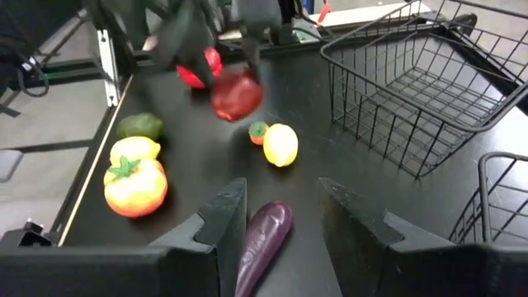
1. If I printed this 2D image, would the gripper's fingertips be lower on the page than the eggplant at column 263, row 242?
No.
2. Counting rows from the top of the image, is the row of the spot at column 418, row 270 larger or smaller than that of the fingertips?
The row number is larger for the spot at column 418, row 270.
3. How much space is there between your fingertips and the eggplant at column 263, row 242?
The gap is 7.7 in.
